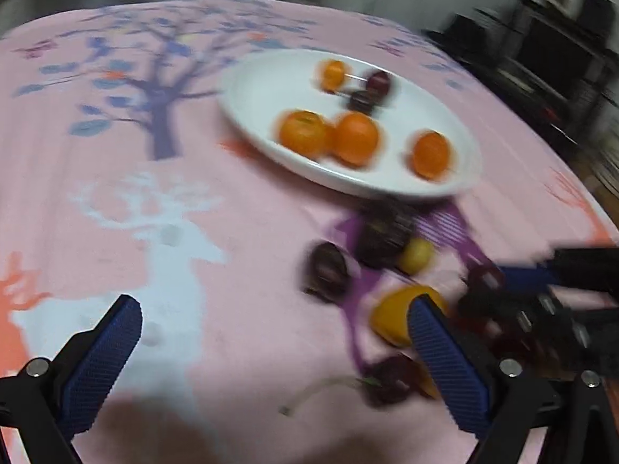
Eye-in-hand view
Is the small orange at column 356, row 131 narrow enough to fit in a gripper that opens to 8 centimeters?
Yes.
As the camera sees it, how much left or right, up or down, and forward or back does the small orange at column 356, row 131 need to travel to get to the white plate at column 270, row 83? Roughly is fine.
7 centimeters left, 7 centimeters up, 9 centimeters forward.
